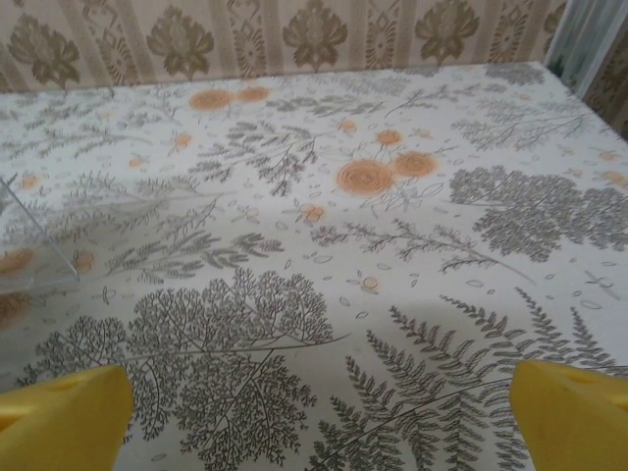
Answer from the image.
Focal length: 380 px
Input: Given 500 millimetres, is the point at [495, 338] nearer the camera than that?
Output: Yes.
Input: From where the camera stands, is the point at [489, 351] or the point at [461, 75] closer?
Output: The point at [489, 351].
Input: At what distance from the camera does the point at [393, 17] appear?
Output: 393 millimetres.
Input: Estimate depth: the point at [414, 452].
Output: 159 millimetres.
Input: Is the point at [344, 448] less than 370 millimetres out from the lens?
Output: Yes.
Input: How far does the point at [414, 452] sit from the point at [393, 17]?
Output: 396 millimetres.
